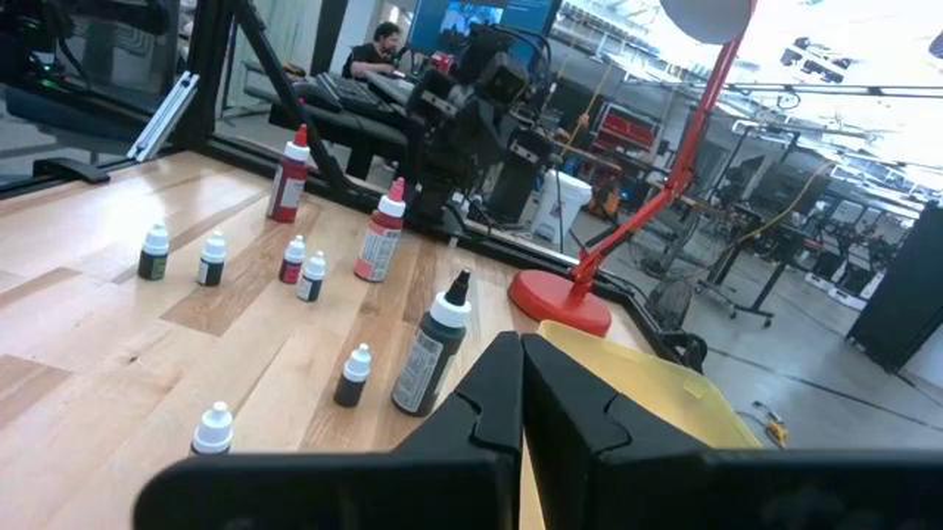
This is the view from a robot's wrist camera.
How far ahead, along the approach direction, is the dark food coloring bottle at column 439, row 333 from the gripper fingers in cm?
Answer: 20.3 cm.
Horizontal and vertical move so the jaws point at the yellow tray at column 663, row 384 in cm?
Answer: 17.9 cm right, 22.0 cm down.
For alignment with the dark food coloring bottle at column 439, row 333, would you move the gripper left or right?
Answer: Left.
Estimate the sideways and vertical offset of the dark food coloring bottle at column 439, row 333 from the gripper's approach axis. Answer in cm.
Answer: 3.4 cm left, 10.6 cm down.
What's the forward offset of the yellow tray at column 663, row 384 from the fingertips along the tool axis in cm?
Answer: 30.6 cm.
